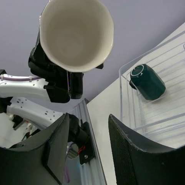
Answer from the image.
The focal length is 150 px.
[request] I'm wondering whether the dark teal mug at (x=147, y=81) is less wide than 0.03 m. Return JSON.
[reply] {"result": false}
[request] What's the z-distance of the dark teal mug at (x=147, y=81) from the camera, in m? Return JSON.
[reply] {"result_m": 0.465}
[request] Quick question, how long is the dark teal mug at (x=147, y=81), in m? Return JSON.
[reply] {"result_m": 0.126}
